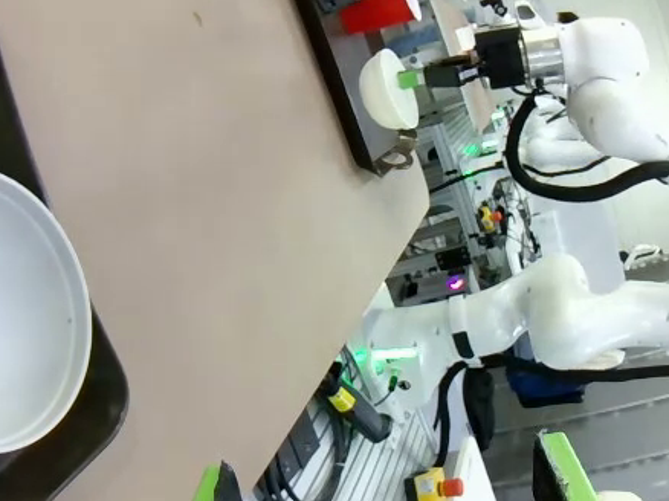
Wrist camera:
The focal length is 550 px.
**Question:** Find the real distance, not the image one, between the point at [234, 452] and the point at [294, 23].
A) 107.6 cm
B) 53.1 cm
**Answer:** B)

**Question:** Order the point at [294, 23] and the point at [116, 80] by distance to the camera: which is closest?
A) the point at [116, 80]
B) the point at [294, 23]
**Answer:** A)

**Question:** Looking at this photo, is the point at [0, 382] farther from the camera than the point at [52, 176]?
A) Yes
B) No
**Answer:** B)

